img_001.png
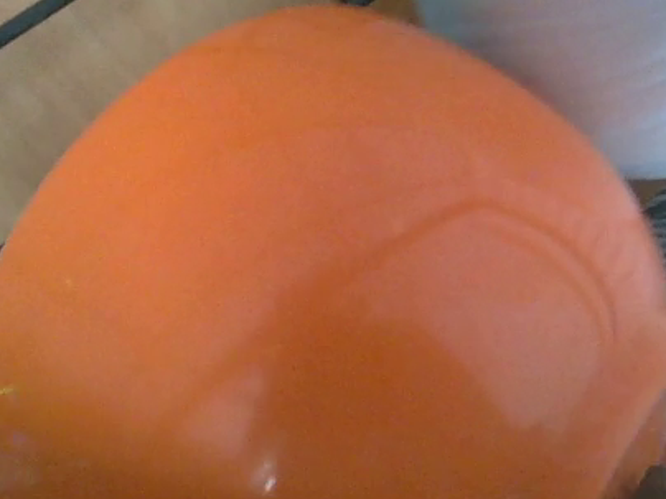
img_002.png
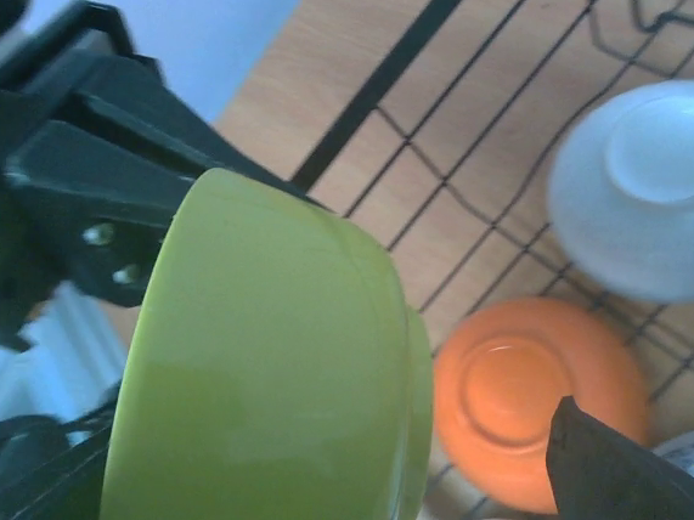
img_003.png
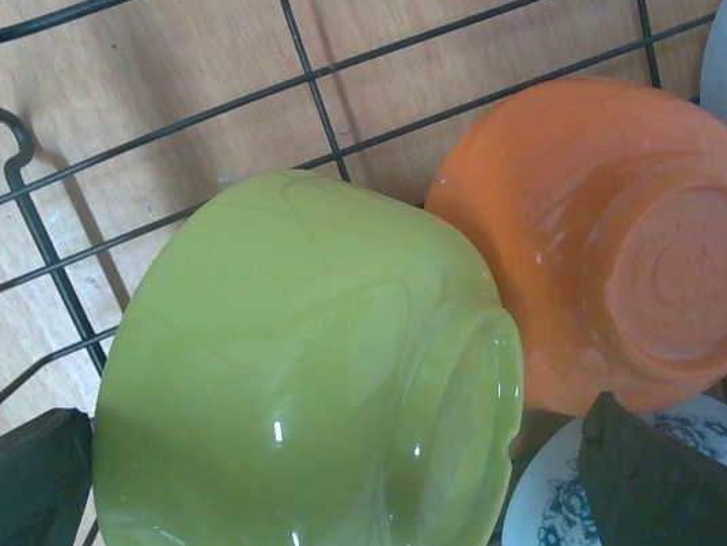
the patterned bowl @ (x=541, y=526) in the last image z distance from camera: 0.194 m.
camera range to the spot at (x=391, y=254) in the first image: 0.072 m.
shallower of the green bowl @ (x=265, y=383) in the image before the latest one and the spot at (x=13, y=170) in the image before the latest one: The green bowl @ (x=265, y=383) in the image before the latest one.
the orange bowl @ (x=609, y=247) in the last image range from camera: 0.140 m.
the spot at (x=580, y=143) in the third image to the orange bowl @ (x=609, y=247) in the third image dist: 0.031 m.
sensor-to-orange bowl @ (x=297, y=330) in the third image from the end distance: 0.070 m.
